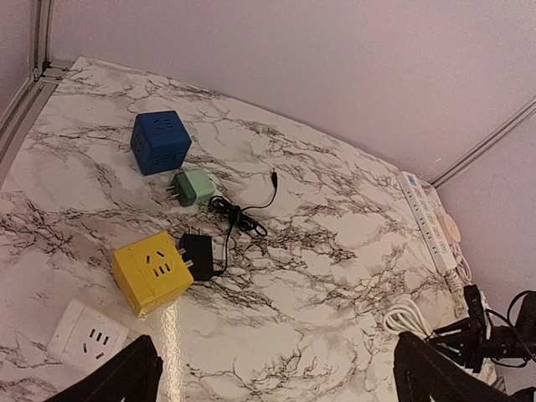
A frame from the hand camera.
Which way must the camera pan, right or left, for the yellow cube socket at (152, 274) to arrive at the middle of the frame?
Left
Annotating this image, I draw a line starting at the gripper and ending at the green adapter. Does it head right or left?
Left
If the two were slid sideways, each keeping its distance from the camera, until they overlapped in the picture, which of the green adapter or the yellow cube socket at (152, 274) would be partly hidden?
The green adapter
